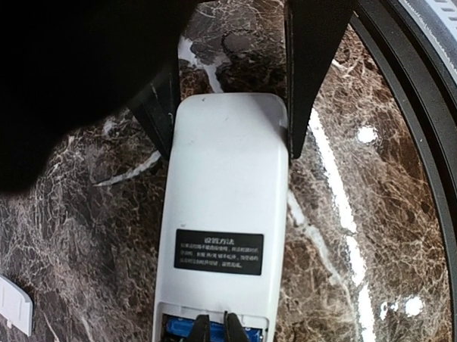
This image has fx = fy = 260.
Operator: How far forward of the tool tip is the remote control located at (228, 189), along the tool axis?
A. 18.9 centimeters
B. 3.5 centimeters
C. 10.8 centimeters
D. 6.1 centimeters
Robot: B
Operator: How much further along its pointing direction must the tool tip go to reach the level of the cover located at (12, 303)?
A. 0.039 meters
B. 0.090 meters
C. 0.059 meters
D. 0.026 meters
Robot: D
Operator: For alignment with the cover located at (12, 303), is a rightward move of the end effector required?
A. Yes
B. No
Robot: B
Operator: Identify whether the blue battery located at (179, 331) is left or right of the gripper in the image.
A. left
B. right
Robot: A
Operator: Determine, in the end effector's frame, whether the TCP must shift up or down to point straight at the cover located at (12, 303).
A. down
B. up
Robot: A
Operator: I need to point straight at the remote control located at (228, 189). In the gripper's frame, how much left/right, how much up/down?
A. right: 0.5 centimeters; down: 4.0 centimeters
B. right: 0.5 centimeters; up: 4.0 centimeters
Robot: B
